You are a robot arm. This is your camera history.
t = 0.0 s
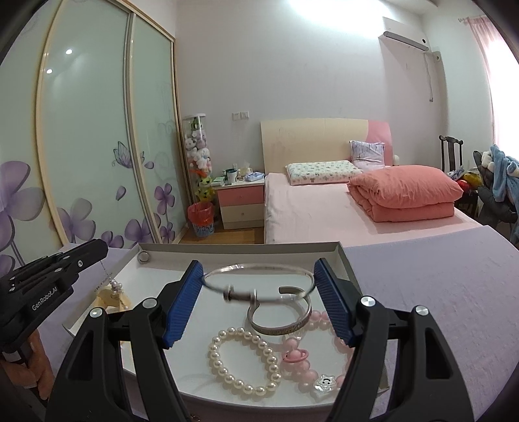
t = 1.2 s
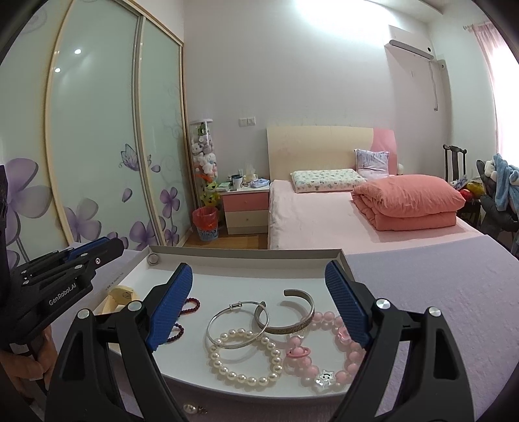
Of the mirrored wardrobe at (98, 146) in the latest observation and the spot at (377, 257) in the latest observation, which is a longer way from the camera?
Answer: The mirrored wardrobe at (98, 146) in the latest observation.
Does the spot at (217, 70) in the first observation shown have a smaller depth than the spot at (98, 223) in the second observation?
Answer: No.
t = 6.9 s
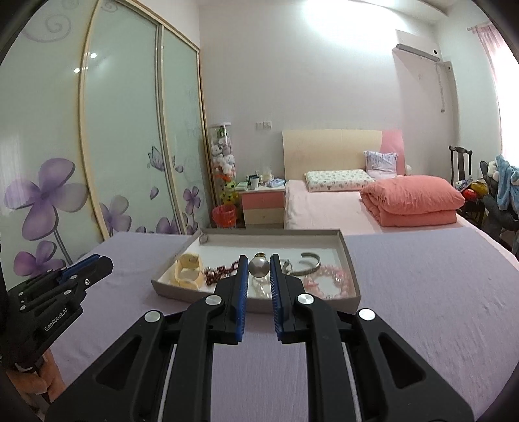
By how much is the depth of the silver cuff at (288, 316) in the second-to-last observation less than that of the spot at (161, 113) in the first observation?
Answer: 1.36 m.
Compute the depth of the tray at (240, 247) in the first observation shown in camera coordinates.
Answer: 0.28 m.
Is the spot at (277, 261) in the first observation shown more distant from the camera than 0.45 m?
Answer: No.
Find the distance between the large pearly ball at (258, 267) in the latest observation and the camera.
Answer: 0.13 m.
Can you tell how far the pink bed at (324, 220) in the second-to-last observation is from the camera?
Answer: 1.16 m.
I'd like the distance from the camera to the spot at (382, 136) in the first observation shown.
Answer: 1.80 m.
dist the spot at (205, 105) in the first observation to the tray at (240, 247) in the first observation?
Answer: 2.06 m.
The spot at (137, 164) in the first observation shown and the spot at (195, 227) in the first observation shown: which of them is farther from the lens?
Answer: The spot at (195, 227) in the first observation shown.
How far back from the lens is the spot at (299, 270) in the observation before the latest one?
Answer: 0.28 m.
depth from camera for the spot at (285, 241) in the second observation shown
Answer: 0.98 m.
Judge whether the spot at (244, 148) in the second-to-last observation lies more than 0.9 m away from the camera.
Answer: Yes.
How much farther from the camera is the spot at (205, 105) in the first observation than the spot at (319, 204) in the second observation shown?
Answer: 0.48 m.
